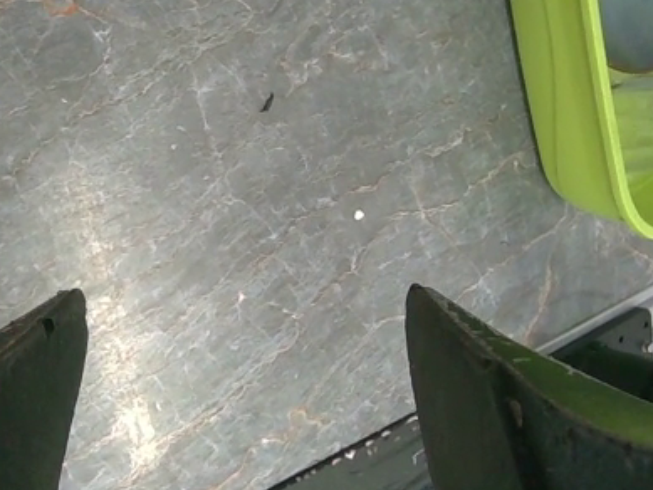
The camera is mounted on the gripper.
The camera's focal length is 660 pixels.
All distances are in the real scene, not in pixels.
How far is the point at (388, 4) away from the point at (29, 141)? Answer in a sentence.
=> The straight-line distance between the point at (388, 4) and the point at (29, 141) is 24.7 cm.
Hey, which is nearer the camera, the point at (29, 141) or the point at (287, 222)? Answer in a sentence.
=> The nearer to the camera, of the point at (29, 141) and the point at (287, 222), is the point at (29, 141).
If I drew a straight line from the point at (470, 96) to the point at (348, 215), how long would it be? Answer in a sentence.
=> Going straight from the point at (470, 96) to the point at (348, 215) covers 13.8 cm.
Tell me how far it is between the point at (61, 304) and the point at (287, 222). Answer in a sentence.
=> The real-world distance between the point at (61, 304) and the point at (287, 222) is approximately 27.5 cm.
the depth at the point at (143, 239)? Tell me briefly.
=> The point at (143, 239) is at a depth of 34.5 cm.
Along the viewing direction, how far away is the point at (348, 215)? Answer in a sentence.
=> By my estimate, the point at (348, 215) is 42.7 cm from the camera.
I want to know how far the point at (61, 304) is from the camera. Answer in a sentence.
=> The picture puts the point at (61, 304) at a depth of 12.8 cm.
depth of the point at (470, 96)
Tell me briefly.
=> The point at (470, 96) sits 48.4 cm from the camera.
